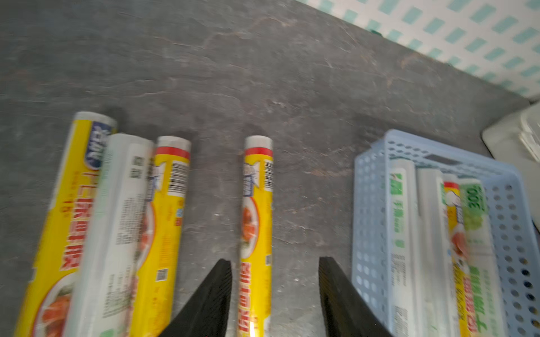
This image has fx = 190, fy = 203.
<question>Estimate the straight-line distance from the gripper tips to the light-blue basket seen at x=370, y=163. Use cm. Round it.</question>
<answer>About 25 centimeters</answer>
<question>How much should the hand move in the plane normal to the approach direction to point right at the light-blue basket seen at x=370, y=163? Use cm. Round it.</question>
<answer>Right by 15 centimeters, down by 4 centimeters</answer>
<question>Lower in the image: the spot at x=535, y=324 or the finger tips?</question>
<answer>The spot at x=535, y=324</answer>
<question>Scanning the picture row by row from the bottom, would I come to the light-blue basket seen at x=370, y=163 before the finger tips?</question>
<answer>No</answer>
